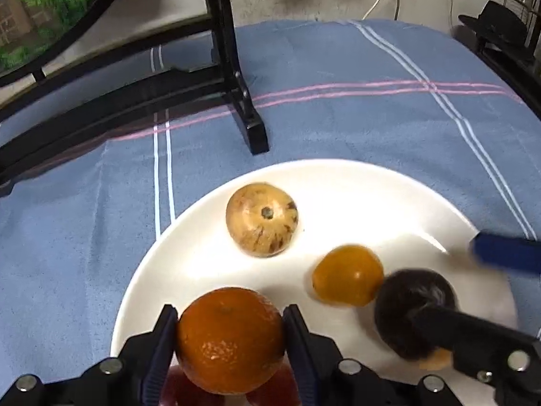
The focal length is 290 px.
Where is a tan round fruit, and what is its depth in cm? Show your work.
Location: (261, 227)
Edge pixels: (245, 253), (275, 186)
Size in pixels = √((275 − 245)² + (253 − 186)²) = 73 px
Actual size ≈ 4.5 cm
Distance from the camera = focal length × actual size ÷ size in pixels = 290 × 4.5 ÷ 73 = 17.9 cm
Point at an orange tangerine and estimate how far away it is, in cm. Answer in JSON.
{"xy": [231, 339], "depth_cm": 9.9}
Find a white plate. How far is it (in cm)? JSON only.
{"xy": [348, 182], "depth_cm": 18.9}
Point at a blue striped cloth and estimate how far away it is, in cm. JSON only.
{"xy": [372, 91], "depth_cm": 25.4}
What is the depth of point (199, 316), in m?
0.106
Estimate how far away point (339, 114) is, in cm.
24.9
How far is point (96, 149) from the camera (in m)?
0.285
